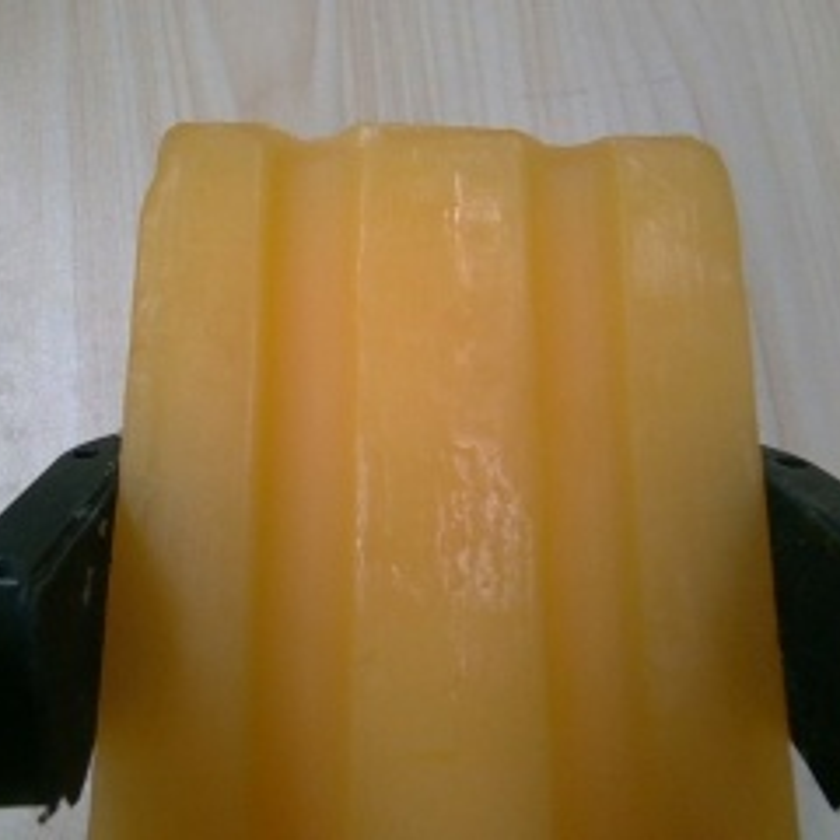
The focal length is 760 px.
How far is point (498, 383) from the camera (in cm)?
7.9
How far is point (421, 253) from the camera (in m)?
0.082
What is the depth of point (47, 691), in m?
0.066
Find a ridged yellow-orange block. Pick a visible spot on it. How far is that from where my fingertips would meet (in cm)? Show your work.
Where the fingertips would meet: pixel (409, 463), depth ≈ 11.2 cm
Ridged yellow-orange block: pixel (446, 638), depth ≈ 7.4 cm
Forward = object depth - fingertip depth = 7.4 - 11.2 = -3.8 cm
Right of the fingertips ≈ 0.1 cm
Down from the fingertips ≈ 1.5 cm
Straight-line distance = √(forward² + right² + down²) = √((-3.8)² + 0.1² + 1.5²) = 4.1 cm
